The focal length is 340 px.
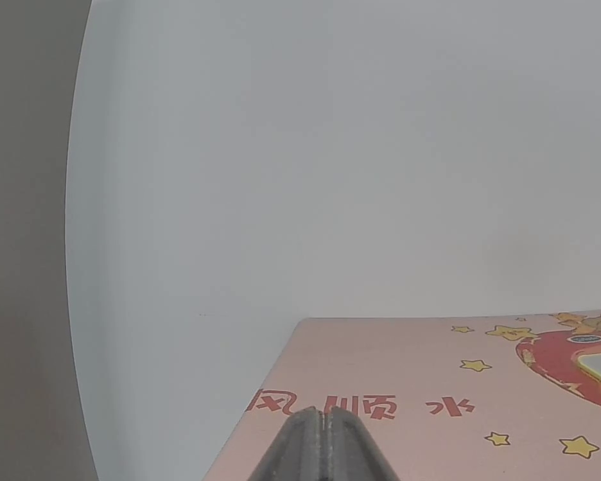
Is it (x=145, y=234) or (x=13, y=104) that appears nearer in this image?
(x=13, y=104)

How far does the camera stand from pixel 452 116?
596 millimetres

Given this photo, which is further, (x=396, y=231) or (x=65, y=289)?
(x=396, y=231)

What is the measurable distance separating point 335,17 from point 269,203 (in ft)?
1.342

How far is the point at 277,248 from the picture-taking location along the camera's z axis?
2.105 feet

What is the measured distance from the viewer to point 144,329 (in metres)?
0.685

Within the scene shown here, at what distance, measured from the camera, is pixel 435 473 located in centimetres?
18.7

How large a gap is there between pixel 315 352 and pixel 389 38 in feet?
1.976

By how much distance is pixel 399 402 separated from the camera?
11.59 inches

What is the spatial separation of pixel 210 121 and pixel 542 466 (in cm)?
71.7

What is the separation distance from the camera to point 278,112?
0.637 m

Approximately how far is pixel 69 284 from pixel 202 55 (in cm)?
60.7

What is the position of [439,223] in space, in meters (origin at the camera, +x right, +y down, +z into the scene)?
(0.259, -0.032, 0.601)

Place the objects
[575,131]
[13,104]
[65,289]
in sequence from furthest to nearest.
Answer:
[575,131], [65,289], [13,104]

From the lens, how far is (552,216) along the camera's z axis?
57.0cm

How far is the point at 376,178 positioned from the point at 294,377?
1.313 feet

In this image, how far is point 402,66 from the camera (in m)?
0.605

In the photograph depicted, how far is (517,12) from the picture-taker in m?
0.567

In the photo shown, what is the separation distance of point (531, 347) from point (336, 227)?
0.383 metres

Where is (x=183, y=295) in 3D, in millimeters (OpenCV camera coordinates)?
(-239, 111, 670)

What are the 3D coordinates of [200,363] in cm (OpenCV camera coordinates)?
(-21.0, 25.7, 66.9)

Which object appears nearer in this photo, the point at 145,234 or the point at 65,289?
the point at 65,289

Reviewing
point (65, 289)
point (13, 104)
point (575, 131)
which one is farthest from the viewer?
point (575, 131)
